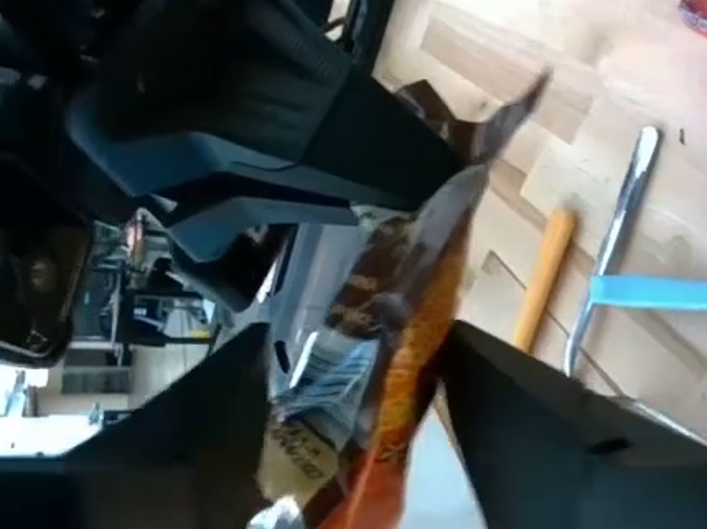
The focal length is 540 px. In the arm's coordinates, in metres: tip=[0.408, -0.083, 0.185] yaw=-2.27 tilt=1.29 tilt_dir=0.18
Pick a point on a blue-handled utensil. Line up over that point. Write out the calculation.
Blue-handled utensil: pixel (617, 290)
Spot straight below the gripper: right of the image
Gap right in the image ≈ -0.088 m
Gap up in the image ≈ 0.045 m
Image right, in the arm's axes = (cos(yaw), sin(yaw)) = (cos(-2.27), sin(-2.27)) = (-0.644, -0.765)
Image up, in the arm's axes = (-sin(yaw), cos(yaw)) = (0.765, -0.644)
Move = gap right * image right + gap up * image up = -0.088 * (-0.644, -0.765) + 0.045 * (0.765, -0.644) = (0.091, 0.038) m
Goal = tip + move = (0.408, -0.083) + (0.091, 0.038) = (0.499, -0.045) m
Distance to move = sqrt(0.091^2 + 0.038^2) = 0.099 m
Already lined up (within 0.02 m)? 0.099 >= 0.02, so no
